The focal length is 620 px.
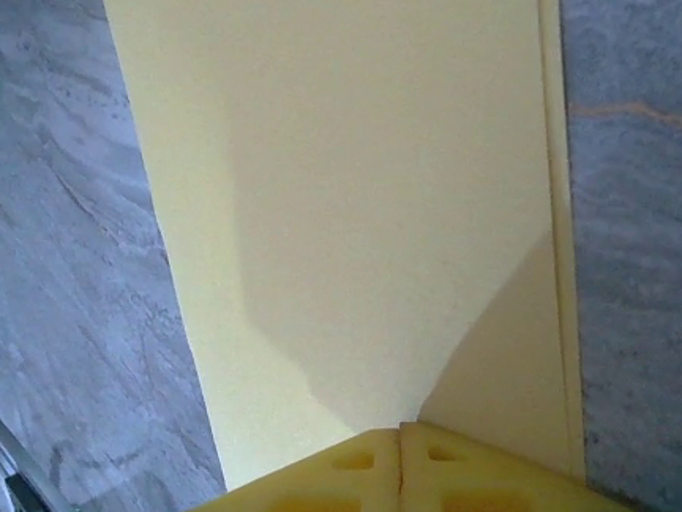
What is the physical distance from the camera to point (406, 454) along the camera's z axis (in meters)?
0.082

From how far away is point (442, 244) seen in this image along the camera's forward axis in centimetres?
7.6

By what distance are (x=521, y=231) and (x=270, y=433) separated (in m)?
0.085

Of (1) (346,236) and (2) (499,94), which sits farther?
(1) (346,236)

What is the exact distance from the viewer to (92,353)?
0.732 ft

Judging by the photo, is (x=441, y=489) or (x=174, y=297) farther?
(x=174, y=297)

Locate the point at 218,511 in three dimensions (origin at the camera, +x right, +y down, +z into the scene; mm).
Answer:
(-13, 28, 70)

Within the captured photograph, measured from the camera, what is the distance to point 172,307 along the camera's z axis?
152 millimetres

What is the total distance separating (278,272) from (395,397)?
3.0cm

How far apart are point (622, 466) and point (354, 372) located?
4.5 centimetres

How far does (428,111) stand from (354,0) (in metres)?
0.017

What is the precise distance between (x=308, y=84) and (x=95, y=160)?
3.74 inches

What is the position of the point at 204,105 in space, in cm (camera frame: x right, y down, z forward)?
(-2.4, -2.7, 11.1)

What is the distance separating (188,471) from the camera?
182 mm

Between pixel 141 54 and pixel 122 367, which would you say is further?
pixel 122 367

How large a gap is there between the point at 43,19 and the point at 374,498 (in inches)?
5.82

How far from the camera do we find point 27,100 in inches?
7.51

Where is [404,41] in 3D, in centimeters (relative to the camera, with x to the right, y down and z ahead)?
(0.7, -2.5, 7.0)

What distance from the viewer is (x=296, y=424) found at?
0.403 feet

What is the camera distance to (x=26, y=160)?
0.698 feet

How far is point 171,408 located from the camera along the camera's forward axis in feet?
0.578

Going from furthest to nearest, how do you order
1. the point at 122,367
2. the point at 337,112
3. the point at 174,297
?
the point at 122,367, the point at 174,297, the point at 337,112

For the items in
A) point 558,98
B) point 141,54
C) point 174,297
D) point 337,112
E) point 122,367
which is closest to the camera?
point 558,98
